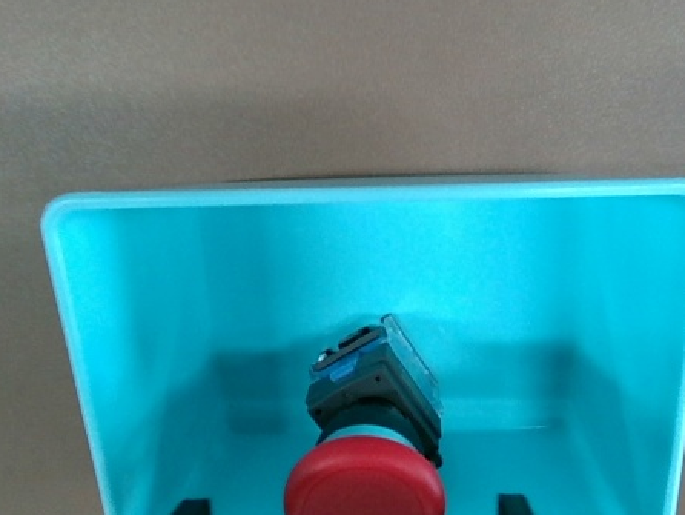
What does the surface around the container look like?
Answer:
It is a plain brownish-grey surface.
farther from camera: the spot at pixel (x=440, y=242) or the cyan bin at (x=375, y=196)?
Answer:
the spot at pixel (x=440, y=242)
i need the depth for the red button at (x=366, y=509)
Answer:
13.2 centimeters
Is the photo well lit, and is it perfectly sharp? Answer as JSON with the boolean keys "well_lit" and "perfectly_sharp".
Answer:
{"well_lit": true, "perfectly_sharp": false}
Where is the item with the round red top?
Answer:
It is inside the cyan bin.
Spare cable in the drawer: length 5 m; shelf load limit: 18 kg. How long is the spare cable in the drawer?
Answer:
5 m
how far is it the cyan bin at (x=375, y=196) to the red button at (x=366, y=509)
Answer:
7.1 centimeters
